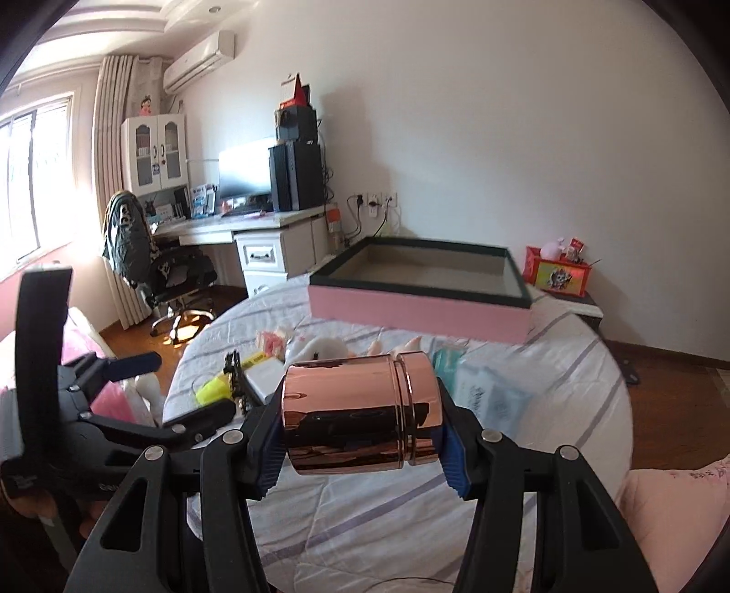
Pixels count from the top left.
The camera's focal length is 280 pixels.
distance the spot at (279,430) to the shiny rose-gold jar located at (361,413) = 3 cm.
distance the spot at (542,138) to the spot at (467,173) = 48 cm.
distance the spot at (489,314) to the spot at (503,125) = 135 cm.
